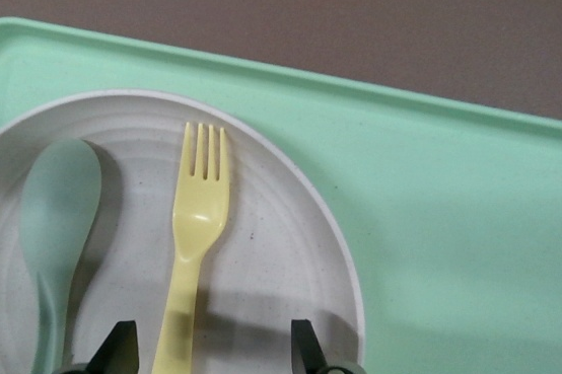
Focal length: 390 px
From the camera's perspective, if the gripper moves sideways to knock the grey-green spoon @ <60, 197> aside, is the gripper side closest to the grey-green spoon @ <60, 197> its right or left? left
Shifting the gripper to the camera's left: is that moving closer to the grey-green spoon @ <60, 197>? yes
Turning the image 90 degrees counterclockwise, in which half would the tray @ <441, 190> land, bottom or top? top
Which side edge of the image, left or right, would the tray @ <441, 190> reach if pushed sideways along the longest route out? left
